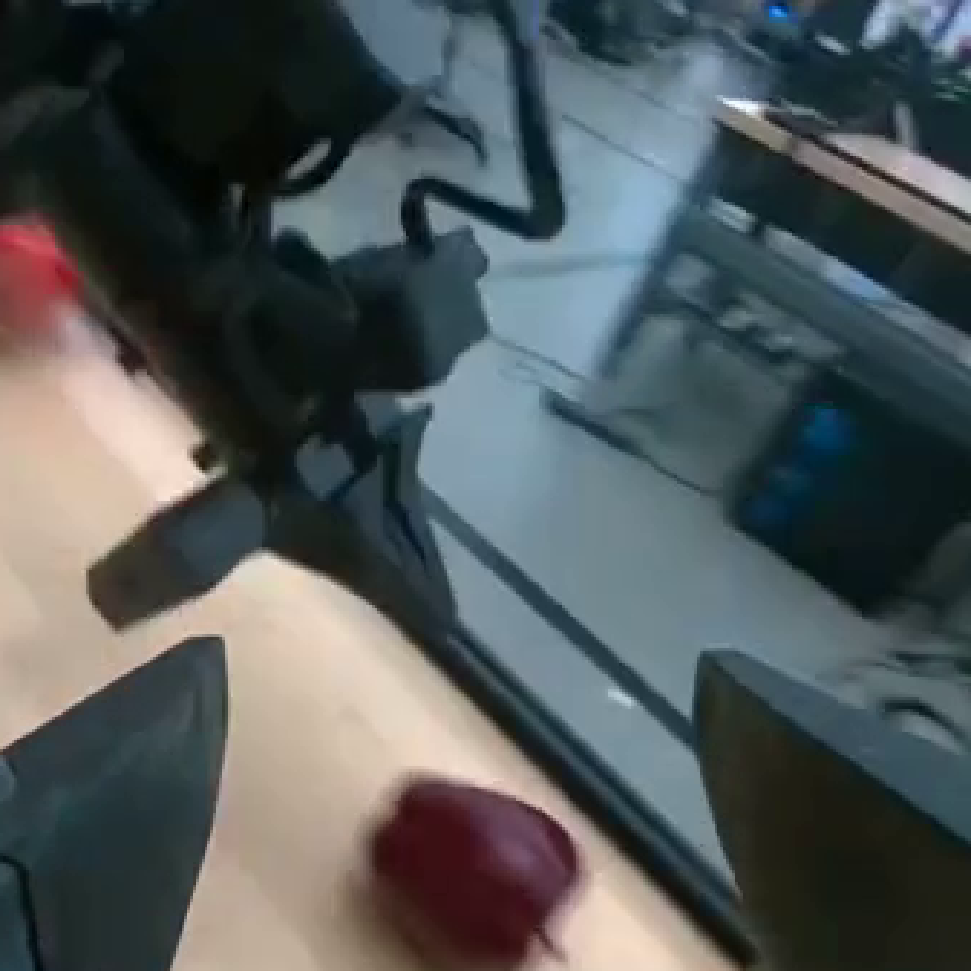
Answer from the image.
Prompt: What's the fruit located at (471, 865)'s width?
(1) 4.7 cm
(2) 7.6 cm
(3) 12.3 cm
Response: (2)

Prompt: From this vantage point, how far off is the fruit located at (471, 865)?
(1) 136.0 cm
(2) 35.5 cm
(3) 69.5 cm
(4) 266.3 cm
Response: (2)

